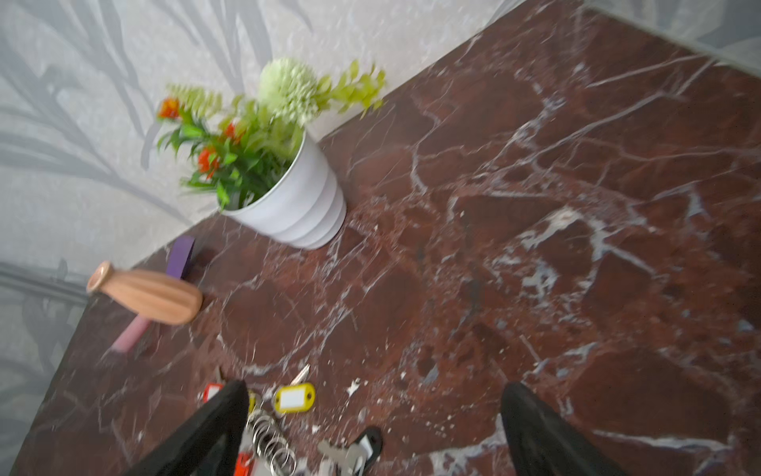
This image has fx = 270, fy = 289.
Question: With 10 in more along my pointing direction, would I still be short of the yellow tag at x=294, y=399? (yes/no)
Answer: no

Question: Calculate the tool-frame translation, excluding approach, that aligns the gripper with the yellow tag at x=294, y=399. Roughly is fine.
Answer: 3 in to the left, 7 in down

